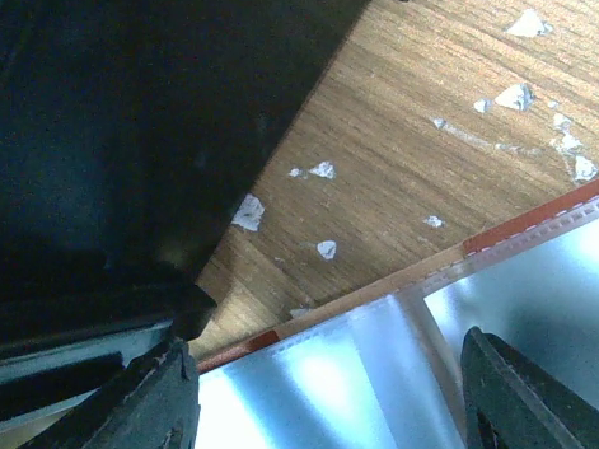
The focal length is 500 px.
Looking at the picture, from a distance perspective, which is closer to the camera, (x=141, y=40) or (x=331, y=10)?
(x=141, y=40)

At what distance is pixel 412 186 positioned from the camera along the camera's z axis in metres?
0.106

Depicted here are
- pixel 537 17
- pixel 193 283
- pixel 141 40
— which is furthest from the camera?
pixel 193 283

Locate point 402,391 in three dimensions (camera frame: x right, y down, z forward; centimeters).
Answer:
(2.1, 3.4, 10.3)

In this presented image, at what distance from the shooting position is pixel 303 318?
0.114 m

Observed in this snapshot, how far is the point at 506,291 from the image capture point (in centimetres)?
9.5

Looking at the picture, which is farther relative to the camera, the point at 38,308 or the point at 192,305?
the point at 192,305

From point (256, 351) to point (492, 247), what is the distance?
5.8 centimetres

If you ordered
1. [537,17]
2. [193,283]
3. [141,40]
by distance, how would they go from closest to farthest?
[141,40]
[537,17]
[193,283]

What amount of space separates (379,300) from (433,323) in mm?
12

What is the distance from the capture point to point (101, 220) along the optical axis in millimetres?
80

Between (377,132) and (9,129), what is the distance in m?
0.073

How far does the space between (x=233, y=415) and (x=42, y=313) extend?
0.189ft

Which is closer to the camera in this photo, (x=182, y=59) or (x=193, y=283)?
(x=182, y=59)

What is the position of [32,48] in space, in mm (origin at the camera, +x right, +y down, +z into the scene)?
(-28, -18, 52)

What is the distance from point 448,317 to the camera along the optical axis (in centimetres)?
10.0

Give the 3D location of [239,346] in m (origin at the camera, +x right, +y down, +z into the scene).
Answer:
(-0.014, 0.029, 0.121)

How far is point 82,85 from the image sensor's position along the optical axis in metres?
0.061

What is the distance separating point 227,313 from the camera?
0.406ft

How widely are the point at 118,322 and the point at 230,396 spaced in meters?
0.042

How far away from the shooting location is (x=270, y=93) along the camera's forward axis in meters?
0.100

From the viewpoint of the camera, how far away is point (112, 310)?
0.296 ft

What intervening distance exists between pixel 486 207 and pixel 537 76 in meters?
0.028
